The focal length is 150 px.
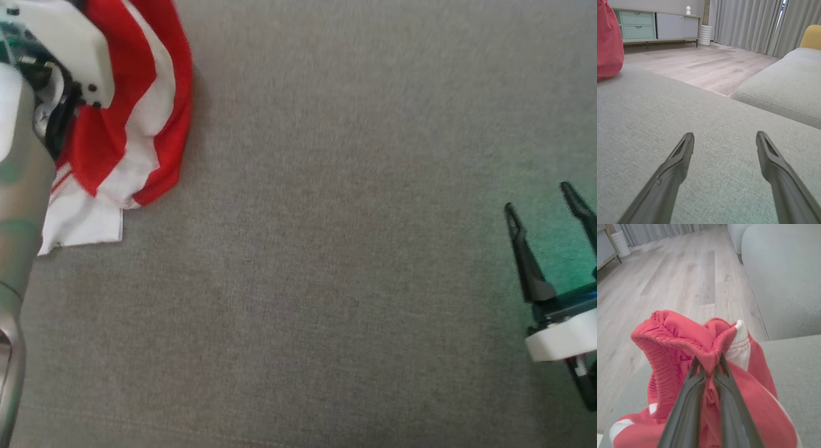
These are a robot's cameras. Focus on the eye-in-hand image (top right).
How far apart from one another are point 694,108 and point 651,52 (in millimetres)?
2248

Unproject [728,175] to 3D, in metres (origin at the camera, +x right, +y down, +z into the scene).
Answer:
(0.021, 0.067, 0.156)

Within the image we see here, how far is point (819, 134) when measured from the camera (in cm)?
25.9

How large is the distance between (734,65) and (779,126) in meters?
2.06

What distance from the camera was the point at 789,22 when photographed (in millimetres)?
2913

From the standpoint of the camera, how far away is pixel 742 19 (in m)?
3.39

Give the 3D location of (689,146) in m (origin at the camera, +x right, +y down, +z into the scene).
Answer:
(-0.013, 0.022, 0.097)

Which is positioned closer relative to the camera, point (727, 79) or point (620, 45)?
point (620, 45)

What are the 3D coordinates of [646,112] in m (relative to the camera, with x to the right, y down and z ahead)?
(-0.097, 0.001, 0.250)

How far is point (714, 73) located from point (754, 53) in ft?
6.00

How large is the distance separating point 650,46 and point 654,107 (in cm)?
266.3

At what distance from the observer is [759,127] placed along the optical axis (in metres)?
0.24

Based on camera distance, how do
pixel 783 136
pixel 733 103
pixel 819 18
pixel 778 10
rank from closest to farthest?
pixel 783 136 → pixel 733 103 → pixel 819 18 → pixel 778 10

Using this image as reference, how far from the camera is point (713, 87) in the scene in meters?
1.42

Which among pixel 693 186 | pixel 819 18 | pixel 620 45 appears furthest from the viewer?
pixel 819 18

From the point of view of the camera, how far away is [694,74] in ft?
5.53

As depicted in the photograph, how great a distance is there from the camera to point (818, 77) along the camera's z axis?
2.077 ft

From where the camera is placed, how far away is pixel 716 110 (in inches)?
11.08

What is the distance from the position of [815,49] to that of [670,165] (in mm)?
2476

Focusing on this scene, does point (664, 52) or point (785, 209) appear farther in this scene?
point (664, 52)

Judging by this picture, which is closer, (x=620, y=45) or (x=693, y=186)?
(x=693, y=186)

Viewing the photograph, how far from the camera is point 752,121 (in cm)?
26.1

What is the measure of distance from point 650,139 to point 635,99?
0.393 ft
